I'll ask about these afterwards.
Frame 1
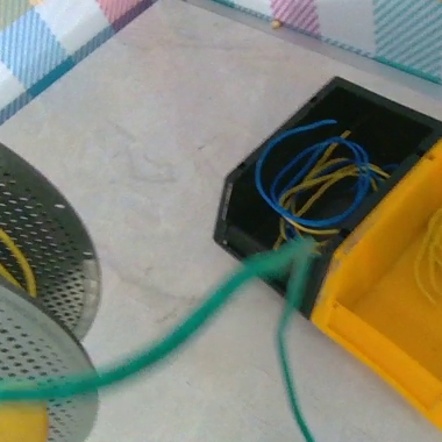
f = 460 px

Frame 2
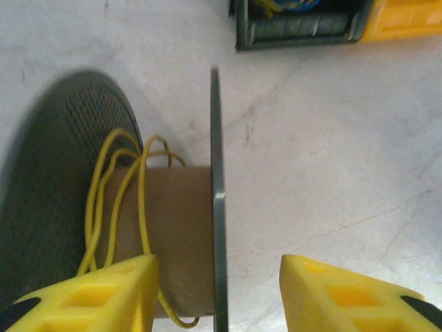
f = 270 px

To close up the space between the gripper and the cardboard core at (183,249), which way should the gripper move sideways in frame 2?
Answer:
left
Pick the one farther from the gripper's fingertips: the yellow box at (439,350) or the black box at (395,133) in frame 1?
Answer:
black box
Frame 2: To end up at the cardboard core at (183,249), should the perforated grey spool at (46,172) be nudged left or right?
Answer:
right
